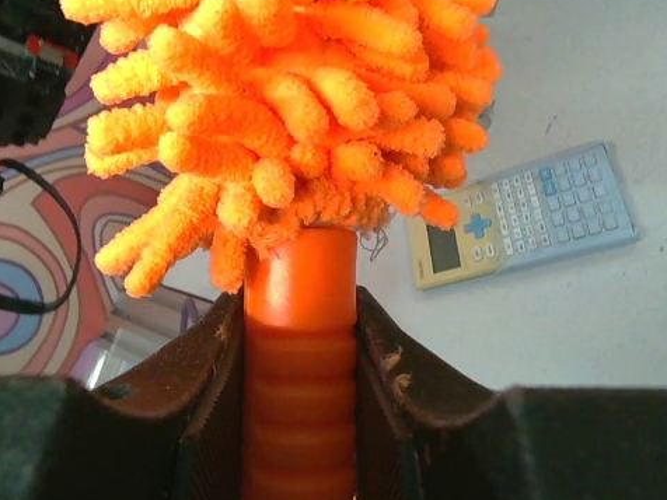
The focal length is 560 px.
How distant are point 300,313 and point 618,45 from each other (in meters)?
0.451

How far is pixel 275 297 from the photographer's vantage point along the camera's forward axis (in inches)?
4.27

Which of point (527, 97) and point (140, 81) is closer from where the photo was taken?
point (140, 81)

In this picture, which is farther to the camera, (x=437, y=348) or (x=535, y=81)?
(x=535, y=81)

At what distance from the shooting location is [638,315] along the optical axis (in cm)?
37.7

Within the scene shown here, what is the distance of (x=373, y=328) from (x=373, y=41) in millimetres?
54

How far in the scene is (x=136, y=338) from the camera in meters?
0.613

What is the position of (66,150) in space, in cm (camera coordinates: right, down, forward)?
(-28.6, -10.7, 57.7)

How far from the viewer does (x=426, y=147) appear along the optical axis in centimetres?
10.4

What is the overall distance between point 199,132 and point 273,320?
0.129ft

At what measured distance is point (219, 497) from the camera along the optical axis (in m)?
0.083

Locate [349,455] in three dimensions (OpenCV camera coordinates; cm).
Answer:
(0.3, 4.0, 11.0)

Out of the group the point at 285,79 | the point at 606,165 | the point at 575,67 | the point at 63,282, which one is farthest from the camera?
the point at 63,282

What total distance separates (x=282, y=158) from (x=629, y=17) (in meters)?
0.466

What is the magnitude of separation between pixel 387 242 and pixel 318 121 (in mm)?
401

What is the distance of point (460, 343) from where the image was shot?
43.1 cm

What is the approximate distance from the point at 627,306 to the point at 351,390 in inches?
13.15

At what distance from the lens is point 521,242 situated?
1.366ft

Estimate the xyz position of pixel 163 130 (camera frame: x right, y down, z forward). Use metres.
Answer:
(-0.031, -0.022, 0.100)

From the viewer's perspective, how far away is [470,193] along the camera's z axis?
1.485ft

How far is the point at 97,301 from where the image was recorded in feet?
2.079

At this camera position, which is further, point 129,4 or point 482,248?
point 482,248

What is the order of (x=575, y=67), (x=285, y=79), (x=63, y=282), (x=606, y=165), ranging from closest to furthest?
(x=285, y=79) < (x=606, y=165) < (x=575, y=67) < (x=63, y=282)
